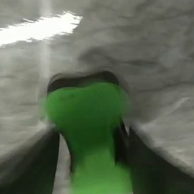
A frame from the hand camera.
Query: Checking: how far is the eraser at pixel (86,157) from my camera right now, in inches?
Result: About 5 inches
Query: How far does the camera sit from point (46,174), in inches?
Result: About 4 inches
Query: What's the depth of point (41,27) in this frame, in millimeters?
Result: About 149 millimeters
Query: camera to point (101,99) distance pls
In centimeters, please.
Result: About 12 centimeters
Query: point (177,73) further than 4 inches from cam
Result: Yes
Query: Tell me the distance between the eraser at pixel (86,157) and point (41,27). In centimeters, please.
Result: About 7 centimeters
